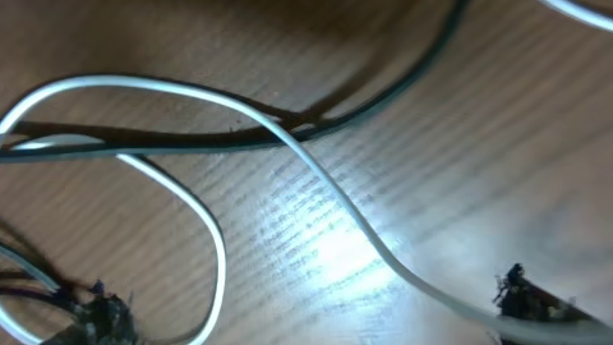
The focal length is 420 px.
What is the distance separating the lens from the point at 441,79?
14.0 centimetres

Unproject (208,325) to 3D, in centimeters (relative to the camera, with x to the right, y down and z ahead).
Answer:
(-4.2, 6.5, 17.6)

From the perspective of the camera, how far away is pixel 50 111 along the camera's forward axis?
139mm

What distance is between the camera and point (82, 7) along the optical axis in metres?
0.127

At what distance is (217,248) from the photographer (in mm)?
162

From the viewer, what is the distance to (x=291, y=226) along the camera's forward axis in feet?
0.521

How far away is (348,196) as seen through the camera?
0.155 meters

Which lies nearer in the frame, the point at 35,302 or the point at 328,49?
the point at 328,49

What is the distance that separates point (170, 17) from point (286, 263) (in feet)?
0.323

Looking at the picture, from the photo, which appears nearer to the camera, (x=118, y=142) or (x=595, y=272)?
(x=118, y=142)

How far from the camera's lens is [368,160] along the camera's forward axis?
150mm

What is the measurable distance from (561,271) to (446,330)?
0.054 m

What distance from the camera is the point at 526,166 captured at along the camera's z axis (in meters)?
0.153

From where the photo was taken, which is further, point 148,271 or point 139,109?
point 148,271

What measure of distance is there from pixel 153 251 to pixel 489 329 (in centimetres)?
14.8

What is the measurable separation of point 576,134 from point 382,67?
0.076 m

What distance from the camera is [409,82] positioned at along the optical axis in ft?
0.459

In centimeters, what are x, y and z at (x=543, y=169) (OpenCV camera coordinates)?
(8.8, -0.1, 15.3)

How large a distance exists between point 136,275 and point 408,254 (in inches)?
4.30

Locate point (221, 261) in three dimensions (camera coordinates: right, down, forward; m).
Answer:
(-0.034, 0.035, 0.164)

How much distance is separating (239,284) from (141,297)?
41mm
